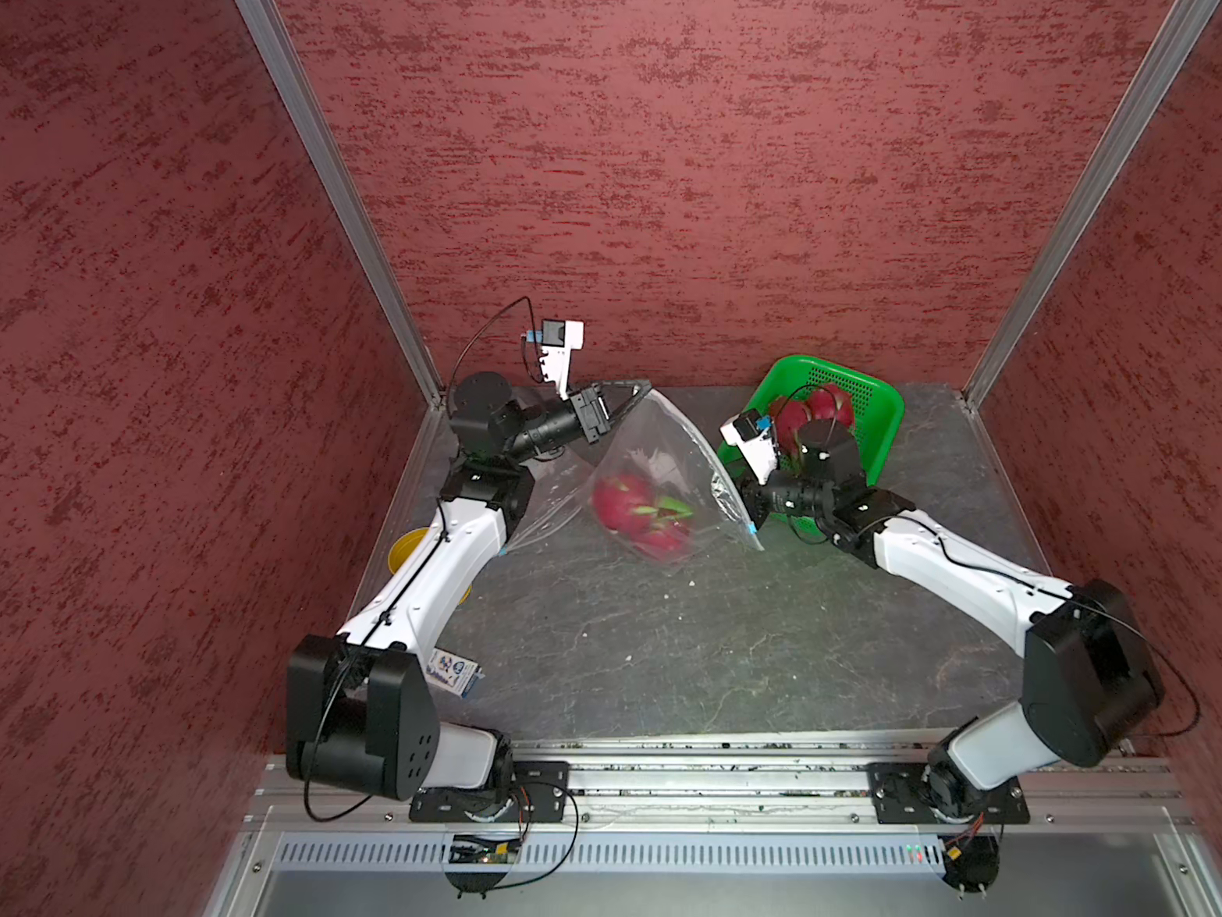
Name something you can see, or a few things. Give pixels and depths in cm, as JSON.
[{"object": "aluminium rail frame", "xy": [794, 801], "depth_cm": 75.4}]
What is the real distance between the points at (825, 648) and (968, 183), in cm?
77.7
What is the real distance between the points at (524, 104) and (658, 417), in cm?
51.0
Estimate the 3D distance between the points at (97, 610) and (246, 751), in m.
0.307
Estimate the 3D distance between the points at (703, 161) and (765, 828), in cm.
95.5
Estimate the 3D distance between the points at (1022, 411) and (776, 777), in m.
0.819
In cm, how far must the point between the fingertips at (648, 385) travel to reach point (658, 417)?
4.6
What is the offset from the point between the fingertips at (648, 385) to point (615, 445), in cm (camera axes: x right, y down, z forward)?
-4.9, 7.4, 7.3
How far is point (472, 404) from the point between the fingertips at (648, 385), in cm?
21.4
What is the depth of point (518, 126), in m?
0.840
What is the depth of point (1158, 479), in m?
0.796
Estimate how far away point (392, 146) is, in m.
0.869
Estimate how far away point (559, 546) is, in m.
0.997
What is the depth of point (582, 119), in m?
0.831
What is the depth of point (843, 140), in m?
0.856
